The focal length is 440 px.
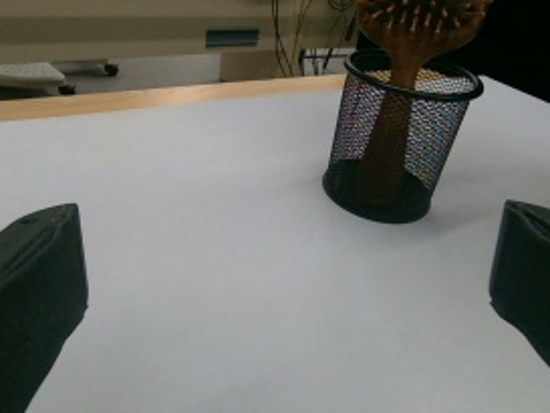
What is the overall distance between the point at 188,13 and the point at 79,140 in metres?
1.20

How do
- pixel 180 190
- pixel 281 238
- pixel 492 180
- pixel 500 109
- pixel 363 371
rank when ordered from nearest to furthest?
1. pixel 363 371
2. pixel 281 238
3. pixel 180 190
4. pixel 492 180
5. pixel 500 109

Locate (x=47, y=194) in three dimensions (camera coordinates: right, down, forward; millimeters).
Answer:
(-153, -8, 281)

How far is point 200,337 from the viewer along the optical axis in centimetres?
21.0

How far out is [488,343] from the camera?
0.780ft

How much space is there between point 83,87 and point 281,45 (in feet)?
2.88

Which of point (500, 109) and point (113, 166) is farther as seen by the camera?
point (500, 109)

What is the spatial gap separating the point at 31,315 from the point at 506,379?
224 mm

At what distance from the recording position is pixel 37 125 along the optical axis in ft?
1.17

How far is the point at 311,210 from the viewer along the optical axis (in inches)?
12.36

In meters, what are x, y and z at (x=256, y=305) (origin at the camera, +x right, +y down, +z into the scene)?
(-0.010, 0.052, 0.232)

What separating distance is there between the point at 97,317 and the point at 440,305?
185mm

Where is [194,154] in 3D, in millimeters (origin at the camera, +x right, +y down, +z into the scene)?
(-67, -43, 354)

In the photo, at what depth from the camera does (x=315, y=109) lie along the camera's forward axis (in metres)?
0.47

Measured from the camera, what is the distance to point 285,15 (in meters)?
1.55

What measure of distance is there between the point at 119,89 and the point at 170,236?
1.80 m

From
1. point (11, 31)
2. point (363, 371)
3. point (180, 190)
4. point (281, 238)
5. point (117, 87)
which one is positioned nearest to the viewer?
point (363, 371)

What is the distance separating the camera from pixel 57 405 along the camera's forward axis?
17.1 centimetres

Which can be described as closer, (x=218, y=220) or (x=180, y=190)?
(x=218, y=220)

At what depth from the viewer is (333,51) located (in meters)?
1.73

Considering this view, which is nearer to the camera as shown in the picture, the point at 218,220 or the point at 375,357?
the point at 375,357

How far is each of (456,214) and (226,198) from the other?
17.2cm

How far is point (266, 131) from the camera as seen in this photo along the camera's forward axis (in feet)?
1.34
